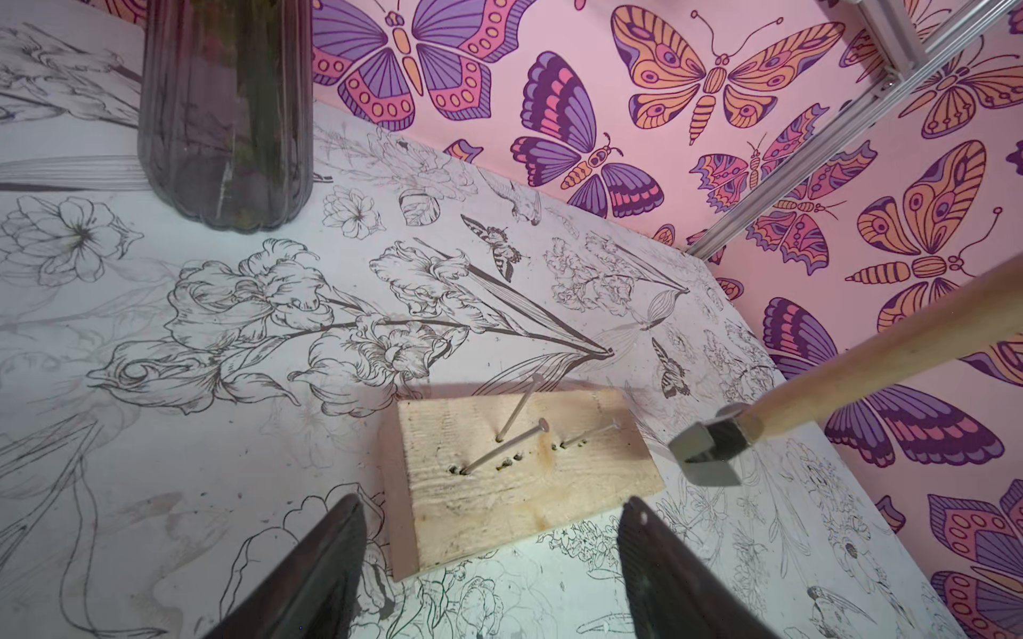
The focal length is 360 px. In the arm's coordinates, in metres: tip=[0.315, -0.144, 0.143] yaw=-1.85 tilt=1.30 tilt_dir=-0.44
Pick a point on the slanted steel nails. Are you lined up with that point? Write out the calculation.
Slanted steel nails: pixel (505, 446)
Where the gripper would land, going straight down: (362, 599)
Offset right in the image ≈ 0.058 m
Offset up in the image ≈ 0.070 m
Image right, in the arm's axes = (cos(yaw), sin(yaw)) = (cos(-1.85), sin(-1.85)) = (-0.276, -0.961)
Image up, in the arm's axes = (-sin(yaw), cos(yaw)) = (0.961, -0.276)
Move = offset right · image right + offset up · image up = 0.058 · (-0.276, -0.961) + 0.070 · (0.961, -0.276) = (0.051, -0.075) m
New position = tip + move = (0.315, -0.144) + (0.051, -0.075) = (0.366, -0.219) m
Length of the move = √(0.051² + (-0.075)²) = 0.091 m
Lined up (within 0.02 m)? 0.091 ≥ 0.02, so no
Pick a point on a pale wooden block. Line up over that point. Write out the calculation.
Pale wooden block: pixel (498, 514)
Where the gripper would land, going straight down: (362, 599)
Offset right in the image ≈ 0.055 m
Offset up in the image ≈ 0.034 m
Image right, in the arm's axes = (cos(yaw), sin(yaw)) = (cos(-1.85), sin(-1.85)) = (-0.276, -0.961)
Image up, in the arm's axes = (-sin(yaw), cos(yaw)) = (0.961, -0.276)
Move = offset right · image right + offset up · image up = 0.055 · (-0.276, -0.961) + 0.034 · (0.961, -0.276) = (0.017, -0.062) m
New position = tip + move = (0.315, -0.144) + (0.017, -0.062) = (0.332, -0.206) m
Length of the move = √(0.017² + (-0.062)²) = 0.064 m
Lined up to begin with (within 0.02 m)? 0.064 ≥ 0.02, so no
